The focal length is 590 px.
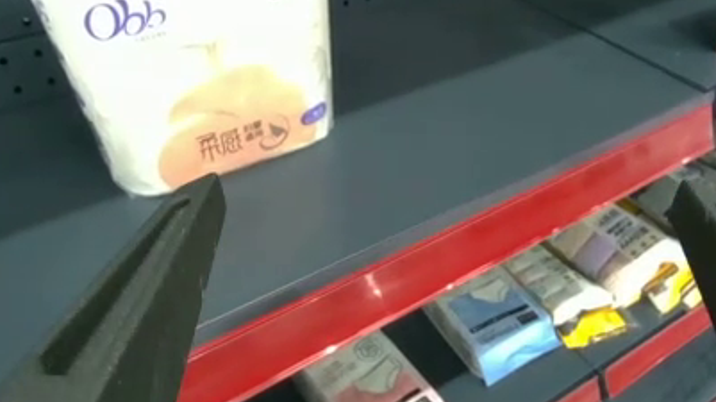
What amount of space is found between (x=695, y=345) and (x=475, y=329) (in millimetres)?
702

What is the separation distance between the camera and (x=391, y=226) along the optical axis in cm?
37.2

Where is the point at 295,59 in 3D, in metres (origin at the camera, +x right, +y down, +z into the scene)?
(-0.040, -0.093, 0.396)

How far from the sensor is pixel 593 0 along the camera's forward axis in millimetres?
620

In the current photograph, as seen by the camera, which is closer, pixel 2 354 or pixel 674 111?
pixel 2 354

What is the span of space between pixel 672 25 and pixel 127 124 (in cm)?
50.7

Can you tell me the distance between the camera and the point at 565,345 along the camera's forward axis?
30.31 inches

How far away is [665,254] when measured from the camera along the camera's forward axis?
784 mm

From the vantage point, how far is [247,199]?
1.332 ft

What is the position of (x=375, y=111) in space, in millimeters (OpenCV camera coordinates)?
(16, -72, 478)

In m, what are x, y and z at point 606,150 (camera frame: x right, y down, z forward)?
(0.187, -0.038, 0.427)

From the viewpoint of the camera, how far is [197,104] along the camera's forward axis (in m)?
0.38

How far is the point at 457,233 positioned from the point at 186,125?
189 millimetres

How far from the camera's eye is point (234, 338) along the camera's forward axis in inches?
13.15

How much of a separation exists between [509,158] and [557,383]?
0.44 meters

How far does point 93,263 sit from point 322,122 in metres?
0.18

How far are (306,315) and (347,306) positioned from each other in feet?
0.09

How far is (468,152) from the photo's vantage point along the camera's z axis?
426 millimetres

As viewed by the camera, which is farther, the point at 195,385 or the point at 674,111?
the point at 674,111

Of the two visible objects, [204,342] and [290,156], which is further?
[290,156]

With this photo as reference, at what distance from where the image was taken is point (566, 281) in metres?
0.80
